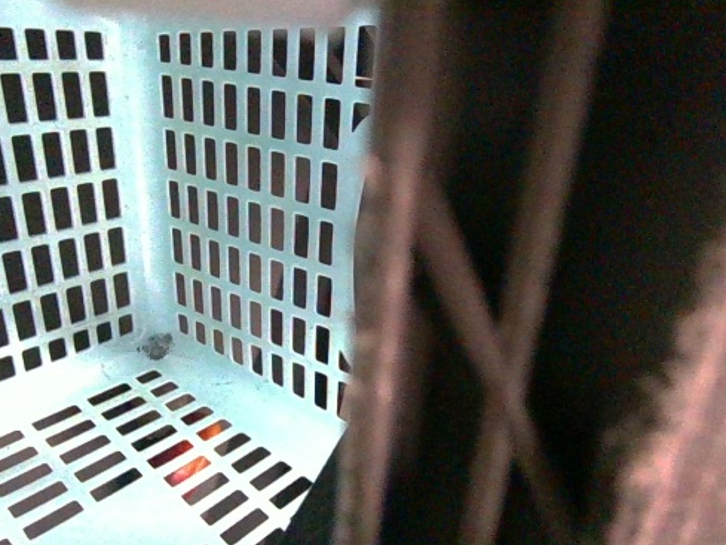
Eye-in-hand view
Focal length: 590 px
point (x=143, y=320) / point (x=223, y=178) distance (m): 0.109
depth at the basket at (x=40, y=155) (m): 0.281
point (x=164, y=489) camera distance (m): 0.271
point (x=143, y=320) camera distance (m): 0.352
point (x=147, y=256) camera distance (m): 0.341
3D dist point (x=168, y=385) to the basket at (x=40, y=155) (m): 0.135
